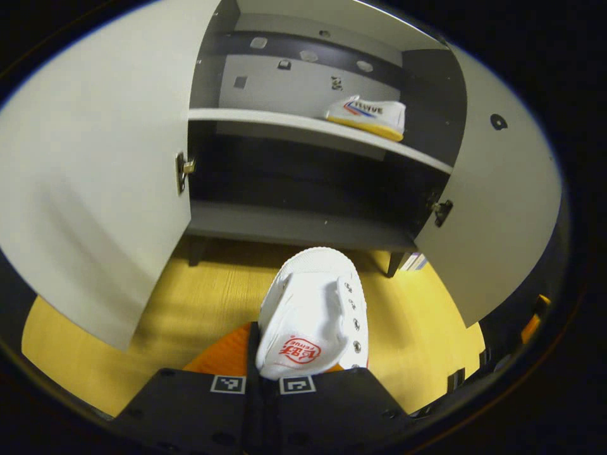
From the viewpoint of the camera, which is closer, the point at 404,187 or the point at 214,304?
the point at 214,304

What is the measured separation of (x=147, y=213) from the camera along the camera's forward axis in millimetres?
161

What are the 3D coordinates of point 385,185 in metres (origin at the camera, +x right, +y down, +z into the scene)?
(0.245, -0.138, 0.551)

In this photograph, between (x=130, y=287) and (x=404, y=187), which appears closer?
(x=130, y=287)

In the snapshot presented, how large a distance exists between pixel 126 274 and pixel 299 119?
0.912ft

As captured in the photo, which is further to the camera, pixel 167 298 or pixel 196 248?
pixel 196 248

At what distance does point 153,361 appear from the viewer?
173 mm

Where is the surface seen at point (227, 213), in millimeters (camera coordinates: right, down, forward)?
(-130, -27, 329)

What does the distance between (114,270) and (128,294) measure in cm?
4.0

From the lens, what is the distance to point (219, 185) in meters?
0.411

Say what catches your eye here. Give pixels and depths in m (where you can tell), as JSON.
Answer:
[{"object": "white shoe", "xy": [314, 316]}, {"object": "wooden floor", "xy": [199, 297], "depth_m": 0.304}, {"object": "bottom shelf", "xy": [295, 224], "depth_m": 0.349}]

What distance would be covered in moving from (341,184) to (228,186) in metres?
0.329

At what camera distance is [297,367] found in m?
0.080

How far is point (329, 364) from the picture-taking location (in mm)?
81

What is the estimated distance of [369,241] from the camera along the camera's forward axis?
35.9 centimetres

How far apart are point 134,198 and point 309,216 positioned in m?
0.295

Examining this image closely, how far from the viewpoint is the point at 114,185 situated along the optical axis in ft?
0.330

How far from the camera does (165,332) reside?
22.5 cm
